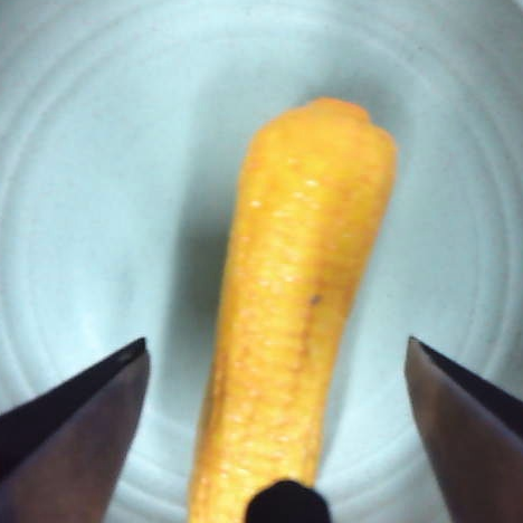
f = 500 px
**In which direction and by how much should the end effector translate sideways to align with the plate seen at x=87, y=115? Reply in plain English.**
0.057m to the left, roughly.

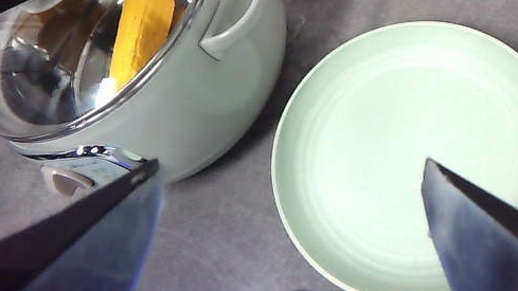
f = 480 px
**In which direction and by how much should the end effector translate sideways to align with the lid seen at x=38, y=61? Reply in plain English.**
0.229m to the left, roughly.

